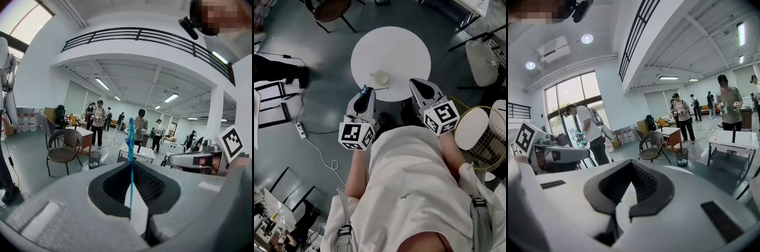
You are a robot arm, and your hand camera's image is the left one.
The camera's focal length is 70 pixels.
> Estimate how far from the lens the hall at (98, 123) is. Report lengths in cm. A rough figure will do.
266 cm
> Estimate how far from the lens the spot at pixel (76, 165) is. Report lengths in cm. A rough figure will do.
121 cm
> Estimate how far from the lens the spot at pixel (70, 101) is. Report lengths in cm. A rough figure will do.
361 cm
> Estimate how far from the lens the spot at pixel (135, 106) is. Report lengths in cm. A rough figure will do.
495 cm
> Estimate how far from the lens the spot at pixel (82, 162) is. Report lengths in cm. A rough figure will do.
136 cm
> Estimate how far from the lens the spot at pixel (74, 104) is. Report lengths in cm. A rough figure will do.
395 cm
